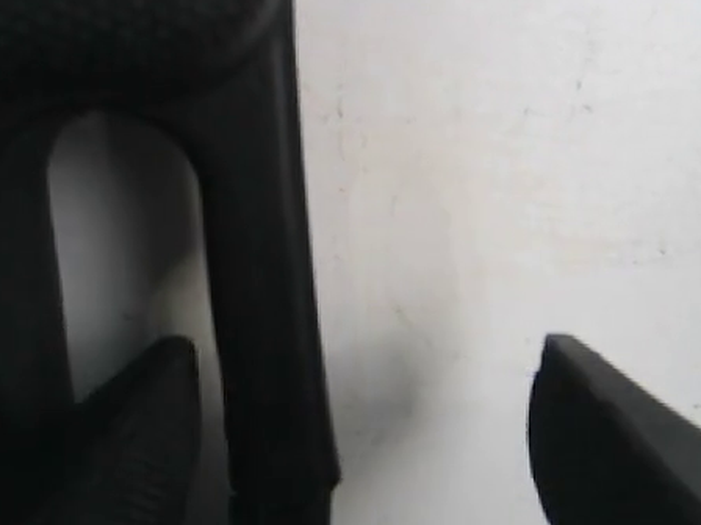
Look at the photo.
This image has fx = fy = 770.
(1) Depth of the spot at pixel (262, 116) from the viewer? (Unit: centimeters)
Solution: The camera is 8.8 cm from the spot at pixel (262, 116).
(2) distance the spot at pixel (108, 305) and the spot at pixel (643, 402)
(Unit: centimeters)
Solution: I get 8.7 cm.
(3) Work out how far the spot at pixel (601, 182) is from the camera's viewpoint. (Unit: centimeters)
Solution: Somewhere near 14.0 cm.
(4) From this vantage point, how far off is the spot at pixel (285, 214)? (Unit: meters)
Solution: Somewhere near 0.092 m.
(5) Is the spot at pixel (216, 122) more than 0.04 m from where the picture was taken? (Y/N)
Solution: Y
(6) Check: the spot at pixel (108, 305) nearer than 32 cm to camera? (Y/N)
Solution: Y
